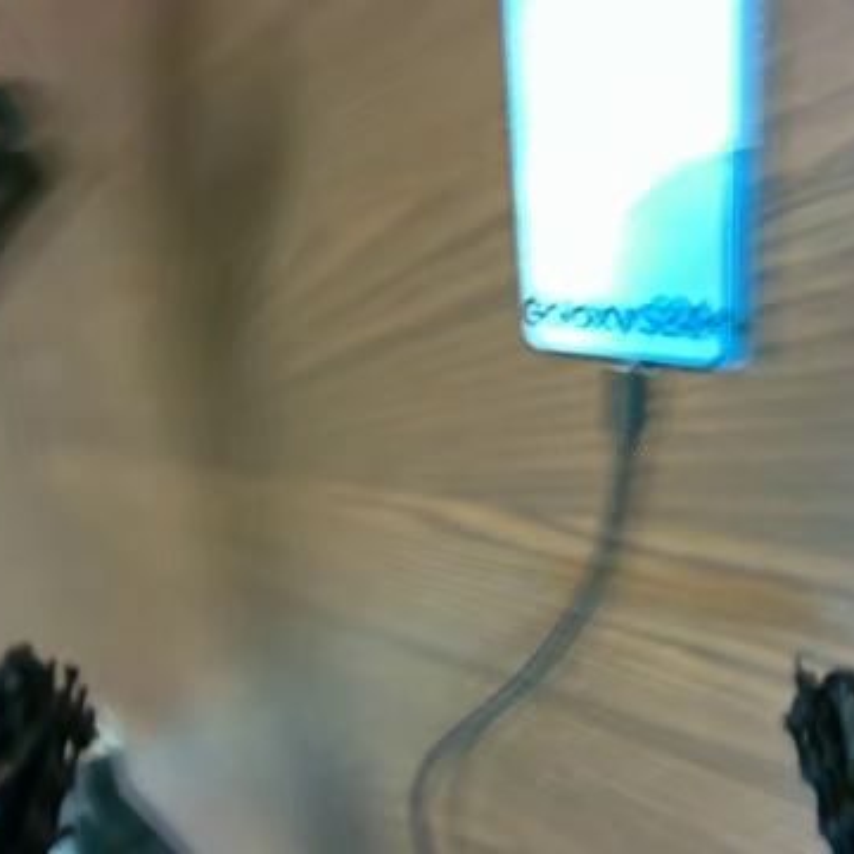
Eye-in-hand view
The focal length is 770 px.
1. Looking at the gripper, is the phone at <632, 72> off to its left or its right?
right
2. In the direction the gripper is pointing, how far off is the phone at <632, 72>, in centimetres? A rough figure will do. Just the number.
15
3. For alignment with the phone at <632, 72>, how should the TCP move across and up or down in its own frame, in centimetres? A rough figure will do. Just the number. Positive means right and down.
(5, -7)
